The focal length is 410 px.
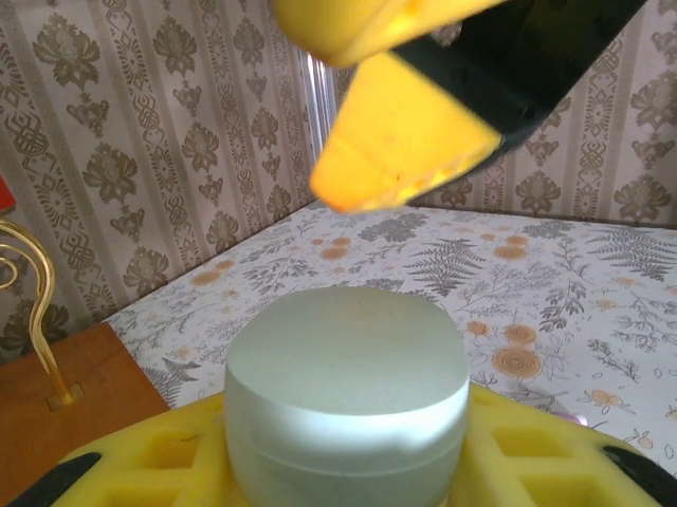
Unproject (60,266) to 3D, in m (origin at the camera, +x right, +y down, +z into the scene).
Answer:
(-0.321, 0.014, 0.465)

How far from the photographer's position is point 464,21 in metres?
0.139

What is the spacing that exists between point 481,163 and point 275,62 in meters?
0.658

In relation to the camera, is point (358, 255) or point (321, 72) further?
point (321, 72)

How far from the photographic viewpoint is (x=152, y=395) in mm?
342

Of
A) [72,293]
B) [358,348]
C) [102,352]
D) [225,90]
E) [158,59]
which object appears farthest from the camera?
[225,90]

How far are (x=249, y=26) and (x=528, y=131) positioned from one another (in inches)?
25.12

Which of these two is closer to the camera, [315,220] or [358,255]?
[358,255]

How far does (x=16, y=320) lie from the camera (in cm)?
43.6

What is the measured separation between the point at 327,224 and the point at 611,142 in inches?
17.48

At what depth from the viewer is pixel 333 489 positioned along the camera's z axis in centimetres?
5.0

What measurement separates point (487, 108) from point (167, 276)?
54.4 centimetres

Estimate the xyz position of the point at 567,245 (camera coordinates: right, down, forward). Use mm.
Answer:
(296, -11, 538)

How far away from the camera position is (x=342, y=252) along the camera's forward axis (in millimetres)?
593

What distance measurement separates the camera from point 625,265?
475 mm

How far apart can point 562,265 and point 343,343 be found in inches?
19.73

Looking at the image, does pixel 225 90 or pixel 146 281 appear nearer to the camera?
pixel 146 281

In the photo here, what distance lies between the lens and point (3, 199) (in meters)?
0.357

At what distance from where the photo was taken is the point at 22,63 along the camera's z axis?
1.352 feet

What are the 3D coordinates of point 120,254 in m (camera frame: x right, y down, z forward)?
(-0.283, 0.000, 0.522)

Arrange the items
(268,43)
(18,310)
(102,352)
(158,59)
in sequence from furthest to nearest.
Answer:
(268,43) > (158,59) > (18,310) > (102,352)

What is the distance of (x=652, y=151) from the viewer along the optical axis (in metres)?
0.564

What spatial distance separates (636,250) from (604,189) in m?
0.150
